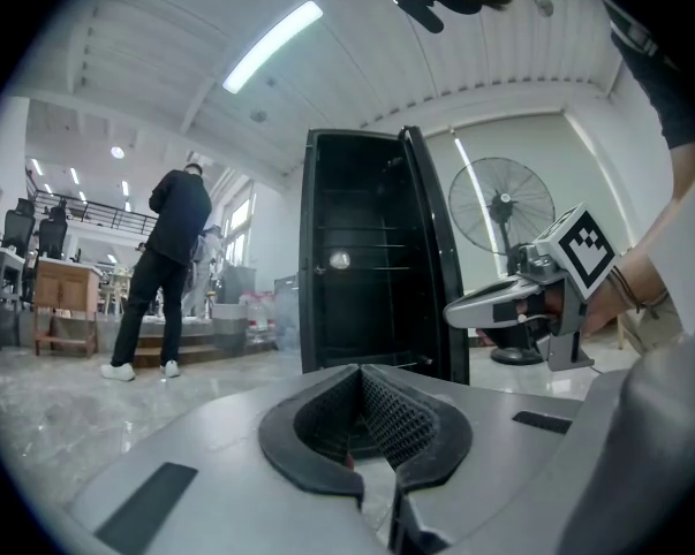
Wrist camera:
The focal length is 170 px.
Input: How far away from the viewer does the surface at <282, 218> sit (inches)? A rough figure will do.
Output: 118 in.
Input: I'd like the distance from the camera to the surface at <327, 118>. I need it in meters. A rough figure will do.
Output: 1.89 m.
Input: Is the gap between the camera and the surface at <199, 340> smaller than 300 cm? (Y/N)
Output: Y.
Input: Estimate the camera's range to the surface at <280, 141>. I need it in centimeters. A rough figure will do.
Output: 219 cm.
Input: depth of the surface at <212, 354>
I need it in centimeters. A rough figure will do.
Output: 128 cm.
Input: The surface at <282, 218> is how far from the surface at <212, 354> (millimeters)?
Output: 2475 mm.
